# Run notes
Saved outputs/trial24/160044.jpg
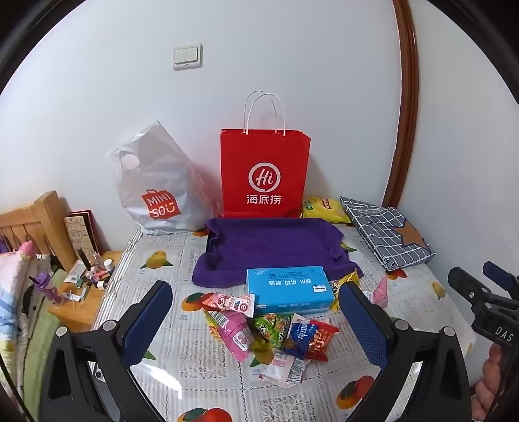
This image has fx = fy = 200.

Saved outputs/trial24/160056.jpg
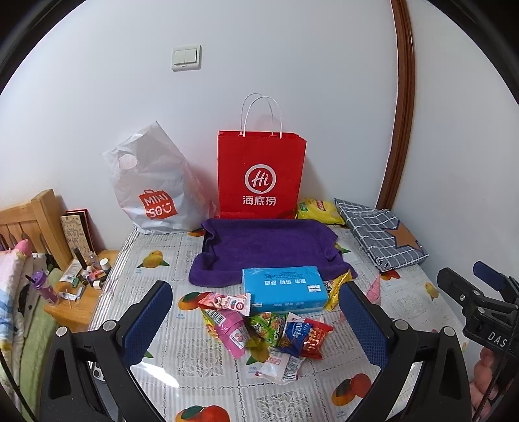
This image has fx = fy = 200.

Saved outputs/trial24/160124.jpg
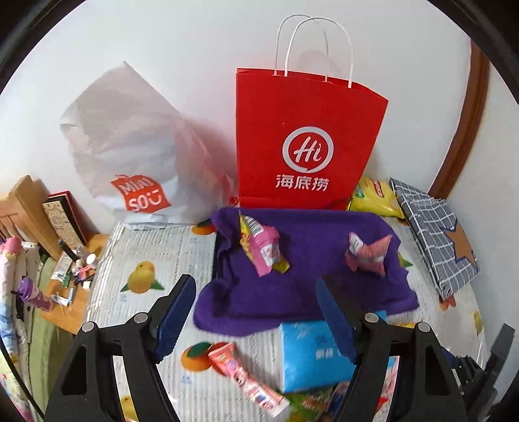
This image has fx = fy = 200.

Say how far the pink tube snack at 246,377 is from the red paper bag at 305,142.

32.8 cm

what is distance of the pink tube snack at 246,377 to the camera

18.2 cm

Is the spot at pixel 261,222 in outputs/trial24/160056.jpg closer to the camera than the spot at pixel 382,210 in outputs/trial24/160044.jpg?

yes

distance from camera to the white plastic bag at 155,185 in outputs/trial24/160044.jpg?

42.8 cm

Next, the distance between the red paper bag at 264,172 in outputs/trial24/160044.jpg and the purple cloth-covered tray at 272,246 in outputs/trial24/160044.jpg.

19.5 cm

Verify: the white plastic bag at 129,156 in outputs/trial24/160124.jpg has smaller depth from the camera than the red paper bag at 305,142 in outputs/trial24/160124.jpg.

yes

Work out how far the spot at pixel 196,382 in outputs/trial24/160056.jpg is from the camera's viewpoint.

22.8 cm

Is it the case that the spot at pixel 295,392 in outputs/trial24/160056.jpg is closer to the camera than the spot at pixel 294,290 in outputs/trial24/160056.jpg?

yes

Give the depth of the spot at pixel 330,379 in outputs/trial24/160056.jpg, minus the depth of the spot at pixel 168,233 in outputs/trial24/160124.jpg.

-12.4 cm

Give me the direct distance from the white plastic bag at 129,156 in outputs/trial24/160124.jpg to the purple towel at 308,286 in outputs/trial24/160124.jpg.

32.6 cm

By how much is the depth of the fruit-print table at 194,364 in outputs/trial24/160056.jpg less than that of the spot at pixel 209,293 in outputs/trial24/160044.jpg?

13.0 cm

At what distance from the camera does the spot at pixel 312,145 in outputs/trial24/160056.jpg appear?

61.6 cm

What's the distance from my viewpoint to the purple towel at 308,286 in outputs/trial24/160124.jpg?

30.1 cm

